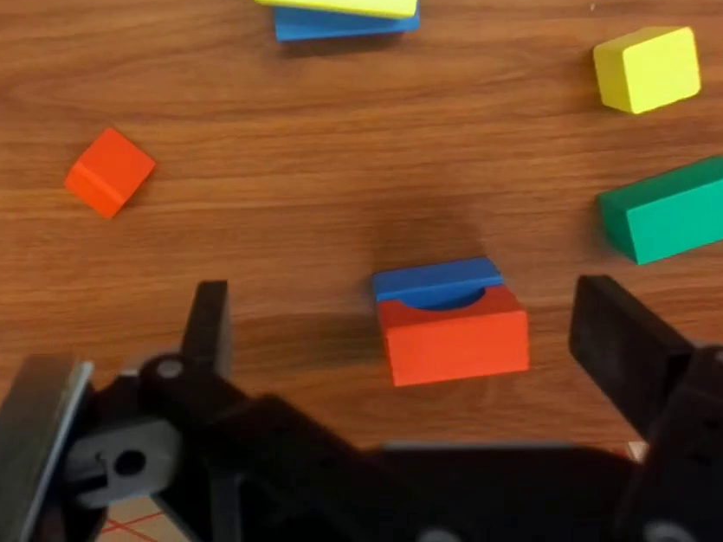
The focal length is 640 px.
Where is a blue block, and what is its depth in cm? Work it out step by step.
Position in the image: (435, 275)
Edges: (374, 296), (501, 278)
Apparent span = sqrt((501 - 374)**2 + (296 - 278)**2) = 128 px
Physical span ~ 6.0 cm
Depth = focal length * physical span / apparent span = 640 * 6.0 / 128 = 30.0 cm
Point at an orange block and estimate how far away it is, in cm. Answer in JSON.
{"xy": [457, 344], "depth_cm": 28.0}
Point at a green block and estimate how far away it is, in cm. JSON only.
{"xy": [690, 217], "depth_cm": 29.1}
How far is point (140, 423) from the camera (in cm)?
11.0
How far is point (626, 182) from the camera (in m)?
0.315
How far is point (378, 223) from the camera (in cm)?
32.4
